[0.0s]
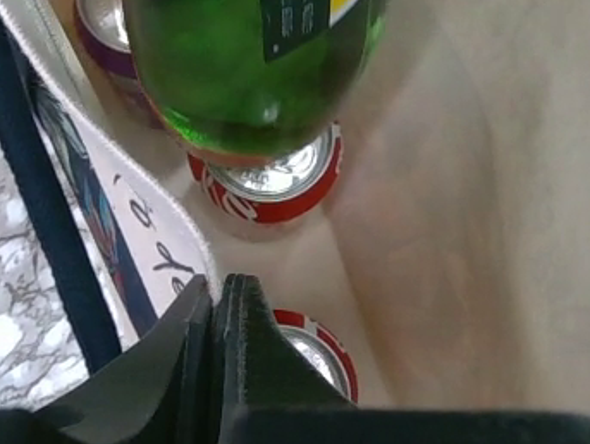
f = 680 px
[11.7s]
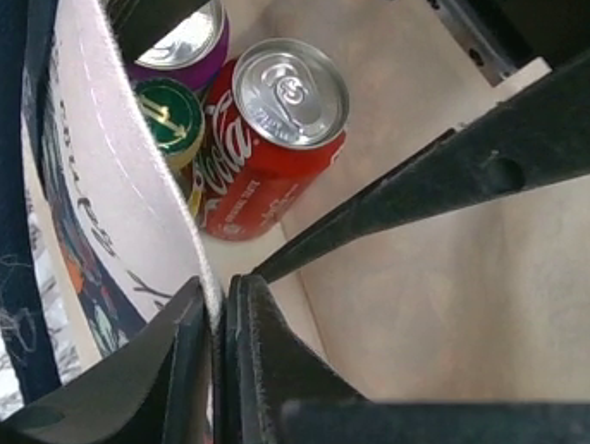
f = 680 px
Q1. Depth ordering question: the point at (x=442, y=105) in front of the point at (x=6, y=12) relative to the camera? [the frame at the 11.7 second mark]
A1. nope

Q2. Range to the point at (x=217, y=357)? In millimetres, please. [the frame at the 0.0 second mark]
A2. 99 millimetres.

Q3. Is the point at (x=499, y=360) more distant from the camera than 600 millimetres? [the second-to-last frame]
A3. nope

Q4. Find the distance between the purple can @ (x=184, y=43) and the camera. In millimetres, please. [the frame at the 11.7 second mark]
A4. Roughly 282 millimetres from the viewpoint.

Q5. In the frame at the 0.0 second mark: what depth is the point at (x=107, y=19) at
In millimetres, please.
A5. The camera is 270 millimetres from the point at (x=107, y=19).

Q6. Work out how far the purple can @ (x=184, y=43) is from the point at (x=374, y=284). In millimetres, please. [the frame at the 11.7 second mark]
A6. 164 millimetres

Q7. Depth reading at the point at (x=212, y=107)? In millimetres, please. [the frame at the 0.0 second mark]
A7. 158 millimetres or so.

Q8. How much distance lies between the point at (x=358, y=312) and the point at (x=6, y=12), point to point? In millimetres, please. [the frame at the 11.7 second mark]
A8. It's about 265 millimetres.

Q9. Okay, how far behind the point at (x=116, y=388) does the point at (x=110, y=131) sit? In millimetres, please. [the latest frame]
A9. Depth difference is 52 millimetres.

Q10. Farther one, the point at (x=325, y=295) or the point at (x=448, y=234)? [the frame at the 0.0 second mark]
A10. The farther one is the point at (x=325, y=295).

